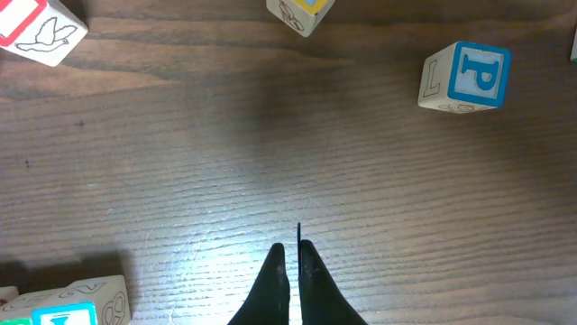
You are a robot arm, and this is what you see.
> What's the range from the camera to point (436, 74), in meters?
0.157 m, roughly.
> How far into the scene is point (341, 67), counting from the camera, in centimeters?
Approximately 17.3 cm.
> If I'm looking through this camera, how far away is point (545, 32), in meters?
Looks like 0.178 m.
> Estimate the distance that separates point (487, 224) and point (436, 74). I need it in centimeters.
Just about 10.0 cm.
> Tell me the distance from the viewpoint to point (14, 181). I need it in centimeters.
It's roughly 16.5 cm from the lens.
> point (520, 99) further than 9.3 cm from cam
yes
